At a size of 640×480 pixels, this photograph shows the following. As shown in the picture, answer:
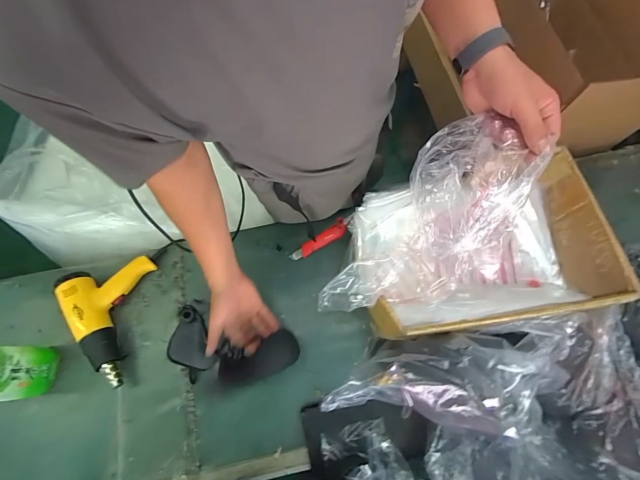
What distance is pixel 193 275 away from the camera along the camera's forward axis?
2.544ft

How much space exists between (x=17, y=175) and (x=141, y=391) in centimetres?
68.4

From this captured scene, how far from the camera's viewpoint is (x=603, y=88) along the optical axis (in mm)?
799

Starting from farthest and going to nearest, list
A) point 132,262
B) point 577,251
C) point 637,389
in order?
point 132,262
point 577,251
point 637,389

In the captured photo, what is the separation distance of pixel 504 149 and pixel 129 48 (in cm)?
40.2

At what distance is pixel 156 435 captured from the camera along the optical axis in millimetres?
674

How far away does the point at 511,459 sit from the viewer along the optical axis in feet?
1.679

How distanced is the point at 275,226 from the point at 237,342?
301mm

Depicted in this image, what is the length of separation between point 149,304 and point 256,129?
0.639 meters

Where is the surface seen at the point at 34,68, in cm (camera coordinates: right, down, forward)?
(-15.9, -9.6, 17.9)

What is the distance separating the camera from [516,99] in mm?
370

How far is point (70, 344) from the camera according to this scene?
74.5 centimetres

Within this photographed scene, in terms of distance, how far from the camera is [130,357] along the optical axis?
0.730m

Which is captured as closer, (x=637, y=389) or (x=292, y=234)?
(x=637, y=389)

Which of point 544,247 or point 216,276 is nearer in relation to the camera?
point 216,276

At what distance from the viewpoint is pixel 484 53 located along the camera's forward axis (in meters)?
0.382

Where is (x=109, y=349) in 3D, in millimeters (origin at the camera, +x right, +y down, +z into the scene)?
(-464, 243, 707)

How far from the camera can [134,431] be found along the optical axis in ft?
2.215

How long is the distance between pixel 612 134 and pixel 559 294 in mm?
506

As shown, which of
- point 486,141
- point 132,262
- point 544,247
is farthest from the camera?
point 132,262

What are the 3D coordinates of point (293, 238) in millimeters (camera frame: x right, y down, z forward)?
(-65, -3, 788)

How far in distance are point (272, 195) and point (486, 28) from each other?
1.281 ft

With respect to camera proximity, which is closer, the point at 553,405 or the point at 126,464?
the point at 553,405
